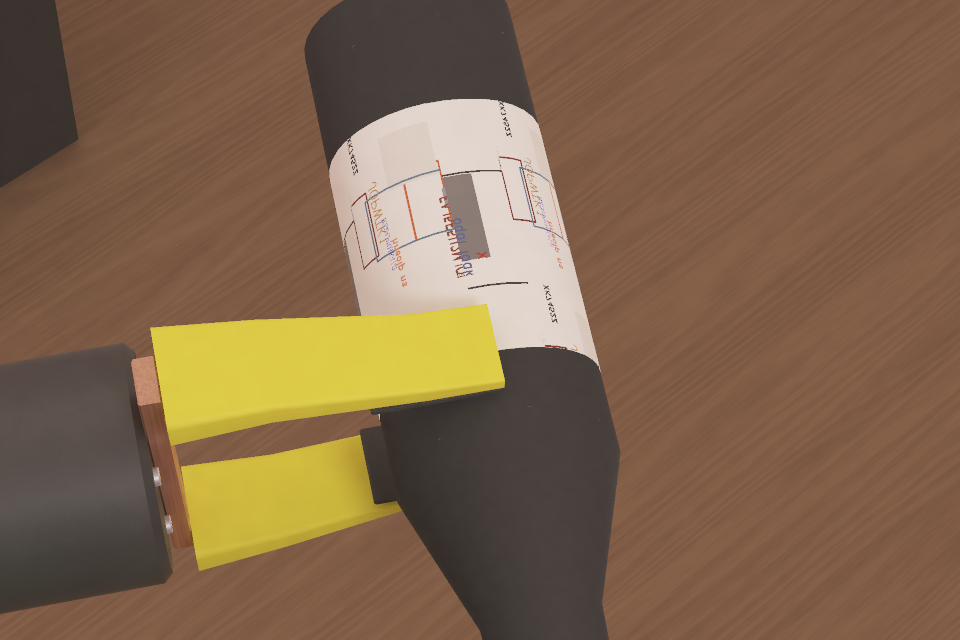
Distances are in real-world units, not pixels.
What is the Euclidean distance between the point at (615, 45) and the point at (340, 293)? 1.3 ft.
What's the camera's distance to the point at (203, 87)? 7.6 ft.
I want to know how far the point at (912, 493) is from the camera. 6.7 ft.
